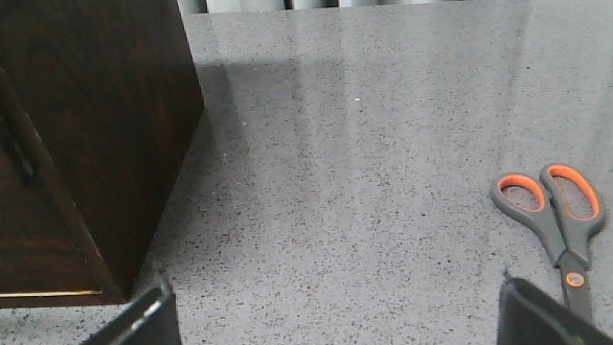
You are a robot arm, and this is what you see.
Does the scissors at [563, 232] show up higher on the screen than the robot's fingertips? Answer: yes
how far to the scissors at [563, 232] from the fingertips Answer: 0.293 m
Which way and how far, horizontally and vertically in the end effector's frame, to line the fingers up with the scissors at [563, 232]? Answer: right: 0.161 m; down: 0.092 m
